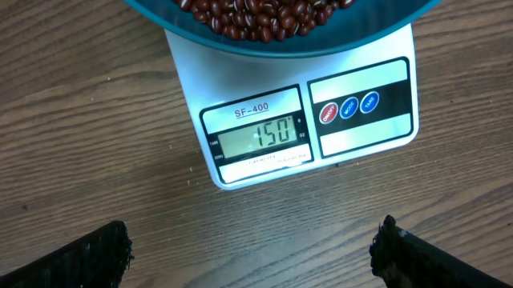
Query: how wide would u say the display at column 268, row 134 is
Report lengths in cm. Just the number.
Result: 1.7
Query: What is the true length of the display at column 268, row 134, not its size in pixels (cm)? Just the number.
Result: 5.2
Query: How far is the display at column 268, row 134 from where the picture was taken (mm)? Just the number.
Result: 179
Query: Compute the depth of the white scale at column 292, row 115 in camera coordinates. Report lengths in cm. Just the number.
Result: 17.6
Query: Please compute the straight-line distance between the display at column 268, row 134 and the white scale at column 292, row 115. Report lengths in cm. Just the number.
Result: 2.1
